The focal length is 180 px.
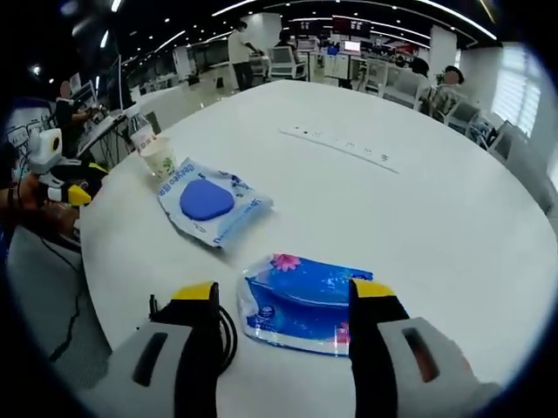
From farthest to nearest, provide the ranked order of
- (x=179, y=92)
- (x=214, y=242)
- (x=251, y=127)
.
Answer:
(x=179, y=92), (x=251, y=127), (x=214, y=242)

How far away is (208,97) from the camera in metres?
3.44

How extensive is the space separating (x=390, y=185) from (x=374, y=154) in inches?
3.94

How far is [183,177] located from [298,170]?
0.22 m

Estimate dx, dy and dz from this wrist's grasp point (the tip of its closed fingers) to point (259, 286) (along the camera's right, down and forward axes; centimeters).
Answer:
(-3.5, 2.8, 5.0)

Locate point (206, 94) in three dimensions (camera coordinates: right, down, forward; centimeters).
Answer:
(-190.3, -282.9, 373.3)

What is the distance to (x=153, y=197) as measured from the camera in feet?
1.02

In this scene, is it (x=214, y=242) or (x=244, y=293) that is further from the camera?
(x=214, y=242)

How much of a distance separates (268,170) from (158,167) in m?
0.22

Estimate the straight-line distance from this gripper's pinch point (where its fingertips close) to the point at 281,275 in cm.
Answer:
5.8

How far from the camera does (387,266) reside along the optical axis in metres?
0.20

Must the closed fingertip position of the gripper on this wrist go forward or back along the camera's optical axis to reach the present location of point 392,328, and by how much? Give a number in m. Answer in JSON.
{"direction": "back", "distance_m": 0.076}

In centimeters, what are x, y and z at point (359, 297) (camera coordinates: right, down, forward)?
(4.0, 4.6, 8.0)

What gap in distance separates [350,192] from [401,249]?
121 mm

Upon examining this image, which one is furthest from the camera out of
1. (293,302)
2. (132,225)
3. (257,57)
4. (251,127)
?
(257,57)

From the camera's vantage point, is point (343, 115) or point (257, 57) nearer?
point (343, 115)

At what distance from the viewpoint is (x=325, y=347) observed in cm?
14.4

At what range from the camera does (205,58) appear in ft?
12.12

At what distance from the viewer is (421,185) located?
28.8 cm

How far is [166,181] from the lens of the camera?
1.002 ft

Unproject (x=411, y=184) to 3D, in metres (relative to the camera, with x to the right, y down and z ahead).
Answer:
(0.248, -0.044, 0.291)

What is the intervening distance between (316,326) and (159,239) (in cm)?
25.6

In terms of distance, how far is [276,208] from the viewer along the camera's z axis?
0.887 feet

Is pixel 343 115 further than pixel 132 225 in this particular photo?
Yes

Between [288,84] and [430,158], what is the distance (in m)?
0.77

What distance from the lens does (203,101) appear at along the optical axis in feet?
10.82

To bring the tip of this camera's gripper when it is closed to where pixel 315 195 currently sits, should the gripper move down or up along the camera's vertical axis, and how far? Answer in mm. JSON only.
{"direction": "up", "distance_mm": 73}
